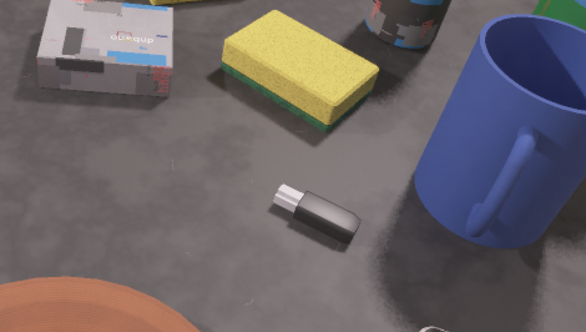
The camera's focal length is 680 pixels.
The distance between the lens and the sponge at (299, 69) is 477 mm.
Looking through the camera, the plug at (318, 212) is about 407 mm away.
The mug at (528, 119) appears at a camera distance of 366 mm.
